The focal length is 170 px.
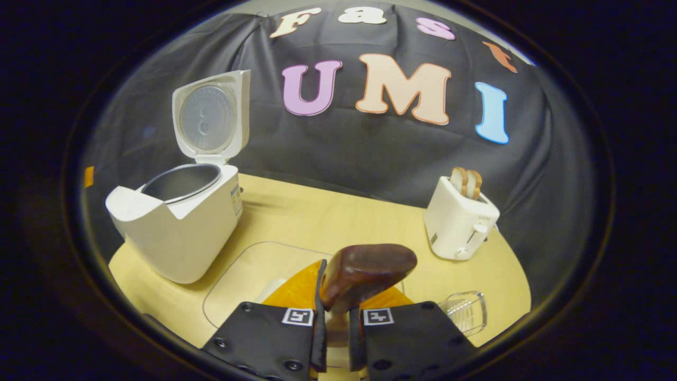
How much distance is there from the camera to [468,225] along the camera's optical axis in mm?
266

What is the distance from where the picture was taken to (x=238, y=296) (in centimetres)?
20.5

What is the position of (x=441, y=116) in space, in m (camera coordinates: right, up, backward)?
(0.384, 0.333, -0.483)

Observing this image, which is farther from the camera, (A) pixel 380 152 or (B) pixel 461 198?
(A) pixel 380 152

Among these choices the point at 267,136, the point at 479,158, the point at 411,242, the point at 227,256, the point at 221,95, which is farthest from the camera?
the point at 267,136

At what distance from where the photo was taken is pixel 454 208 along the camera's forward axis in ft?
0.970

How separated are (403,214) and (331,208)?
0.231 meters

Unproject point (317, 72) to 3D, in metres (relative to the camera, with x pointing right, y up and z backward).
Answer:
(-0.083, 0.558, -0.508)

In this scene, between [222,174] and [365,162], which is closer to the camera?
[222,174]

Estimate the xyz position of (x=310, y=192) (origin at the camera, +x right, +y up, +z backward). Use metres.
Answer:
(-0.097, 0.010, -0.596)

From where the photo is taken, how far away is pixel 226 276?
0.773ft

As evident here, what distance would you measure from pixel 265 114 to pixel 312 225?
58.5 cm

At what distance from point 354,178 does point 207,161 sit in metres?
0.525

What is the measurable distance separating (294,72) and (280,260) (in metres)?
0.759

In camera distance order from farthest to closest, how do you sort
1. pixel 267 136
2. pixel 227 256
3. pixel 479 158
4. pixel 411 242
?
pixel 267 136 → pixel 479 158 → pixel 411 242 → pixel 227 256

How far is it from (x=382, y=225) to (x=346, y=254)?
40.5 cm

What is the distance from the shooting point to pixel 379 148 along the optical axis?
1.965 feet

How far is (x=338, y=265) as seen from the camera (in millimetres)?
64

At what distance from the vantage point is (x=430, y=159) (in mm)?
559

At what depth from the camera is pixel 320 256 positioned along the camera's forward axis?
13.10 inches

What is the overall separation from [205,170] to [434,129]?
71.5 cm

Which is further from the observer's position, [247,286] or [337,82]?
[337,82]

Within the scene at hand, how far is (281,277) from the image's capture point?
0.878 ft
